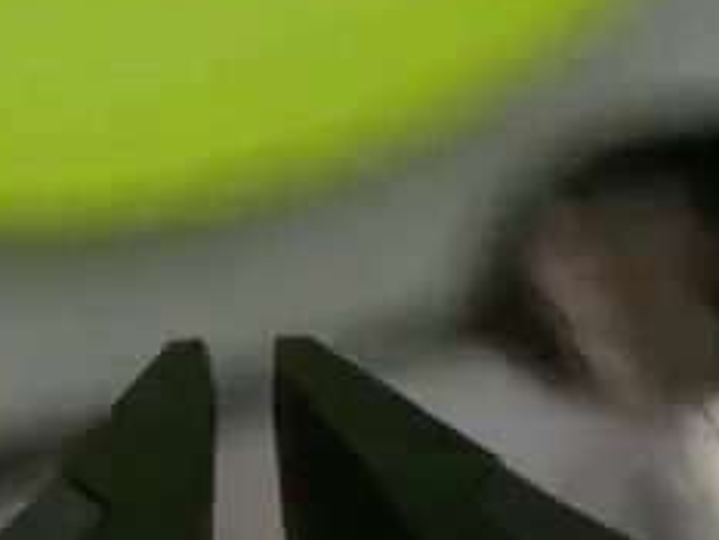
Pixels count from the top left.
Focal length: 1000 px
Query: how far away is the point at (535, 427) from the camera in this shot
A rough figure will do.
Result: ~14 cm
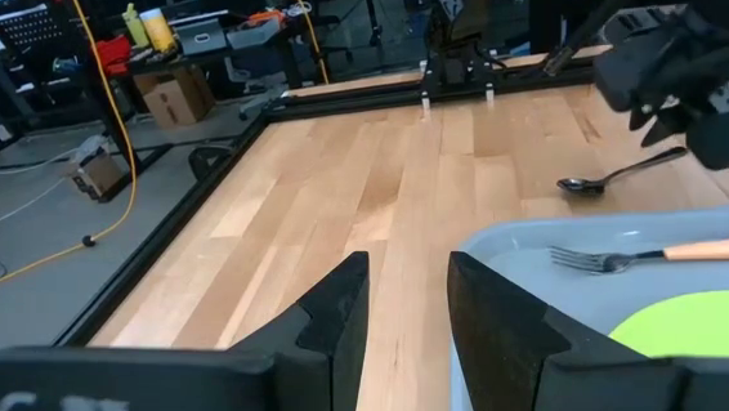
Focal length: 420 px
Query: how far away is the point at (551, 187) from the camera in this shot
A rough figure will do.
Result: ~47 cm
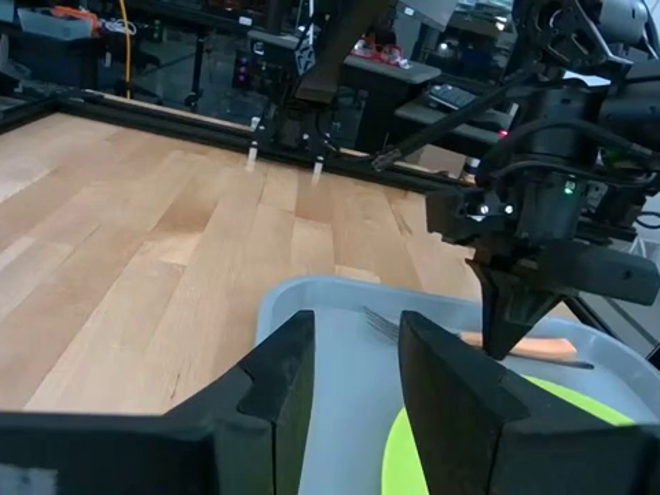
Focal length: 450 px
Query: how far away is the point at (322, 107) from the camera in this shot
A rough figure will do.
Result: ~72 cm
